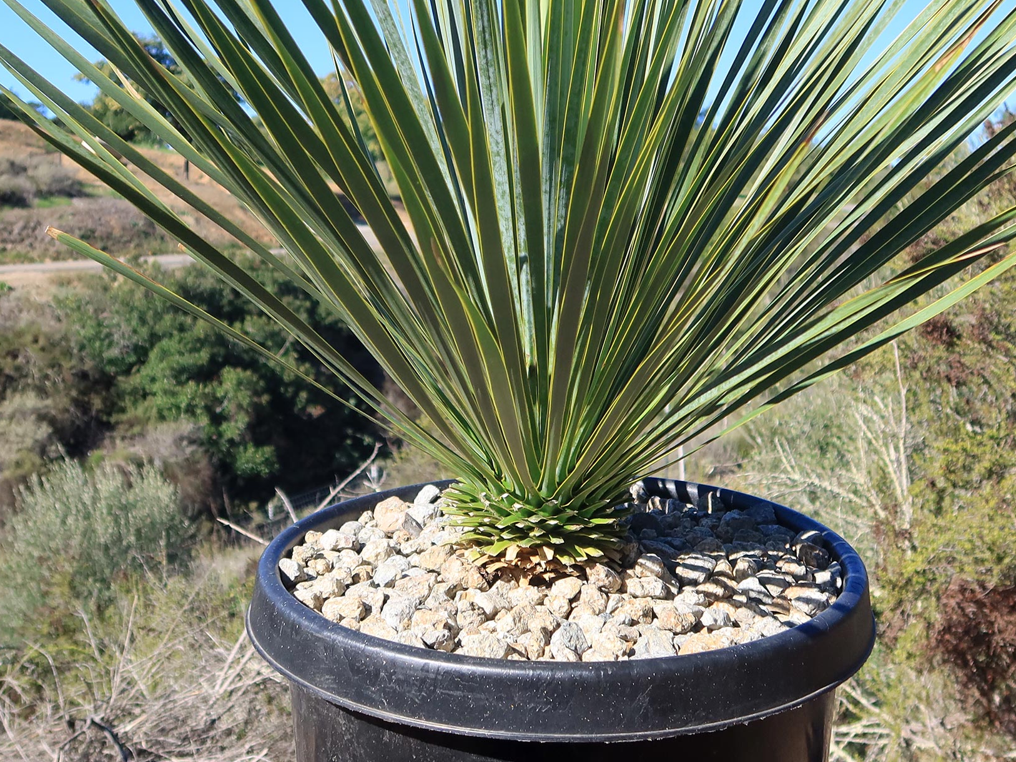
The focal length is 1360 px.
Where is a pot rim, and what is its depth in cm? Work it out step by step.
Position in the image: (561, 682)
Endpoints: (256, 647), (865, 657)
Apparent size = √((865 − 256)² + (657 − 647)²) = 609 px
Physical size ≈ 41.0 cm
Depth = focal length × physical size / apparent size = 1360 × 41.0 / 609 = 91.6 cm
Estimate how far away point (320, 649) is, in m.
0.953
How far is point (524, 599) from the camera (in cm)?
102.2
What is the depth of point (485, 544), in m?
1.061
